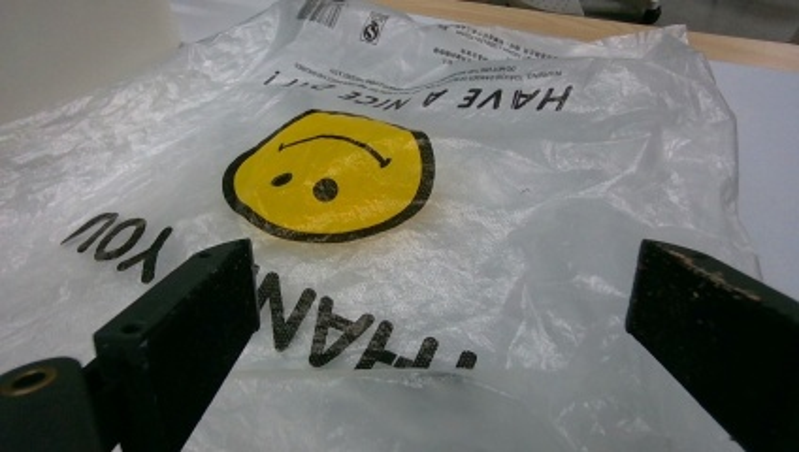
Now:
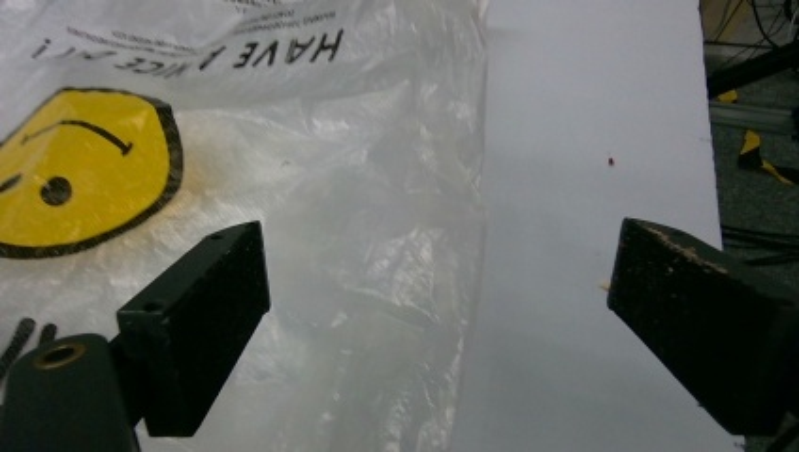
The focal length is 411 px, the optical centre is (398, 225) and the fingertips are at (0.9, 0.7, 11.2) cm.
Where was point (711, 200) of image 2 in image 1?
out of view
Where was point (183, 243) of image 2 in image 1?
[433, 246]
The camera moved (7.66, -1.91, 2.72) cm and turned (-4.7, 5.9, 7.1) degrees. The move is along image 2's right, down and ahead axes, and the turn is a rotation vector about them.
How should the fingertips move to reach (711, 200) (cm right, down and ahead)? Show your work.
In image 1: out of view, so can't triangulate
Depth by eye ≈ 18.1 cm
Right of the camera = (x - centre x) * depth / focal length = (711 - 398) * 18.1 / 411 = 13.8 cm
Down from the camera = (y - centre y) * depth / focal length = (200 - 225) * 18.1 / 411 = -1.1 cm
Offset = (right, down, depth) - fingertips = (13.8, -1.1, 18.1) - (0.9, 0.7, 11.2) = (12.9, -1.8, 6.9) cm
Between the fingers? no
